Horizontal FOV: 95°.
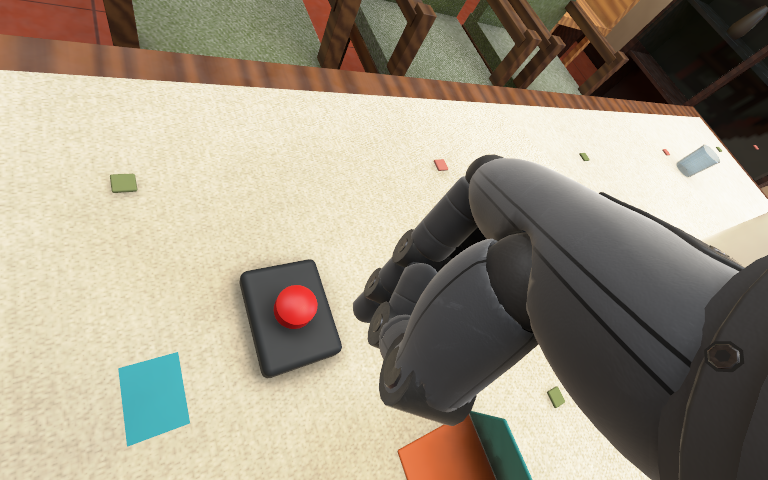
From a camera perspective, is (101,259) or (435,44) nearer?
(101,259)

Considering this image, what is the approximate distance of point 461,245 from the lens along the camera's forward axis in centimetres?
16.3

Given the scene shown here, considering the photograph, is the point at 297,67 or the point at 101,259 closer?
the point at 101,259

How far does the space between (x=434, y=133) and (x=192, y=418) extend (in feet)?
1.941

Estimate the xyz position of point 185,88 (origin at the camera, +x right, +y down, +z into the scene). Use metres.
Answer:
(-0.283, -0.216, 0.504)

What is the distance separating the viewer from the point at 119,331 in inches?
13.56

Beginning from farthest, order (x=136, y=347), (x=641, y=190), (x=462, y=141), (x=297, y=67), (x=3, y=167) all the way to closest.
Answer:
(x=641, y=190) → (x=462, y=141) → (x=297, y=67) → (x=3, y=167) → (x=136, y=347)

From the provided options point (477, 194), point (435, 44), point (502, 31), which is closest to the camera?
point (477, 194)

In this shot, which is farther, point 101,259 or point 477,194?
point 101,259

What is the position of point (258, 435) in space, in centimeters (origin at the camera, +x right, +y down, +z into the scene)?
(-12.5, 19.5, 35.2)

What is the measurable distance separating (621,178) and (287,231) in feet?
2.962

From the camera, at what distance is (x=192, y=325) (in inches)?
14.66

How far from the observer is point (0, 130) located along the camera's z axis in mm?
382

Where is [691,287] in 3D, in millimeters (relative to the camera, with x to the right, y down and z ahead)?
(48, 7, 55)

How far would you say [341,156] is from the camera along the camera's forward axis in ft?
1.858

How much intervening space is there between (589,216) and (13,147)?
545mm

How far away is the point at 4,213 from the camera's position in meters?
0.350

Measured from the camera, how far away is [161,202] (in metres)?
0.417

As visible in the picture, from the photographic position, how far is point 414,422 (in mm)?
421

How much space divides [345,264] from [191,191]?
0.698 ft

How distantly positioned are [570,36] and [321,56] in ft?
8.583

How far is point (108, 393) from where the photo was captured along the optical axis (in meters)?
0.320

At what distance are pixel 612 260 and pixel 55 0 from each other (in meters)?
2.069
